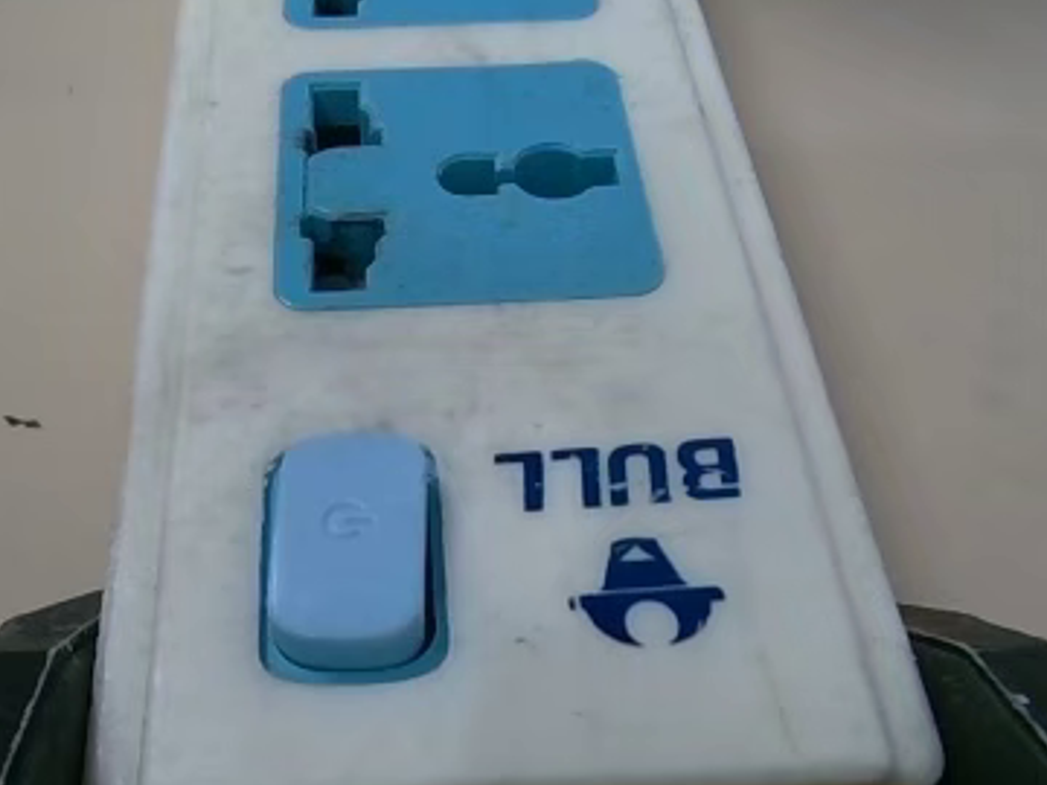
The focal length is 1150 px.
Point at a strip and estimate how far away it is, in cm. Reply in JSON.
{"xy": [481, 405], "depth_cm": 8.4}
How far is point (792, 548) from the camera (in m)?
0.077
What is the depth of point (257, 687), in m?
0.072
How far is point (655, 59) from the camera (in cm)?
10.8
